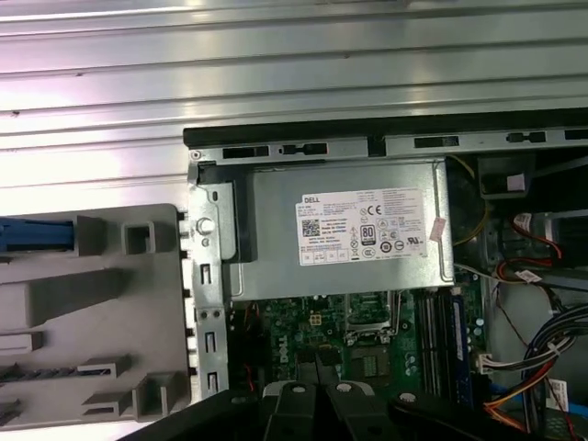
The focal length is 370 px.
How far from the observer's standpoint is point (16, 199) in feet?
1.228

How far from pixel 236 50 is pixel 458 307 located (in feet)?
1.125

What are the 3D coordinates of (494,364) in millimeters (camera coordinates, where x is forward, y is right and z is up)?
(330, 185, -128)

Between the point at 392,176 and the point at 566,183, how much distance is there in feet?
0.497

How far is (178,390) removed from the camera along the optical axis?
35.2 centimetres

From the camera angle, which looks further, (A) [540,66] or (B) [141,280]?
(A) [540,66]

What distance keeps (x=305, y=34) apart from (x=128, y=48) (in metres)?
0.189

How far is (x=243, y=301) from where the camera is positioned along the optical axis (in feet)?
1.123

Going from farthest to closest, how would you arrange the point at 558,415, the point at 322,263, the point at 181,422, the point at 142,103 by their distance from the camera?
the point at 142,103, the point at 558,415, the point at 322,263, the point at 181,422

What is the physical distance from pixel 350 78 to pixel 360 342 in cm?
27.3

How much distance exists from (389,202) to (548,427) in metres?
0.274

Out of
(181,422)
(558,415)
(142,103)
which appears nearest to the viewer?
(181,422)

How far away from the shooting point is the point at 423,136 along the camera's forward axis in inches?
8.42

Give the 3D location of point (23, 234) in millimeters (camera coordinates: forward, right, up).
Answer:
(268, -199, -7)

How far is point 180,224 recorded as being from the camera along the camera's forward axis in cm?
37.5

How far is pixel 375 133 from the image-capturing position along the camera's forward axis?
211mm

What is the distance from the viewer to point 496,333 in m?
0.367

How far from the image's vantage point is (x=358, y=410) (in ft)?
0.328

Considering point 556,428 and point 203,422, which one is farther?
point 556,428

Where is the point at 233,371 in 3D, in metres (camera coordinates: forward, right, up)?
(0.211, -0.034, -0.085)

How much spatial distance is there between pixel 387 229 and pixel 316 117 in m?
0.204

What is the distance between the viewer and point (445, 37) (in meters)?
0.392
